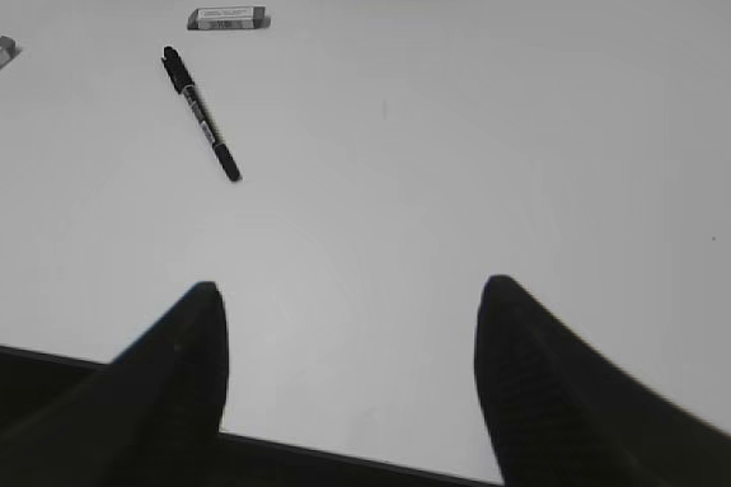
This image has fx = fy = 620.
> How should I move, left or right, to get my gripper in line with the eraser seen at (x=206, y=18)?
left
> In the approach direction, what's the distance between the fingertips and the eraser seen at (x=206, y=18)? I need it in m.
0.420 m
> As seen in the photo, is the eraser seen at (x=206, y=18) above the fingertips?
yes
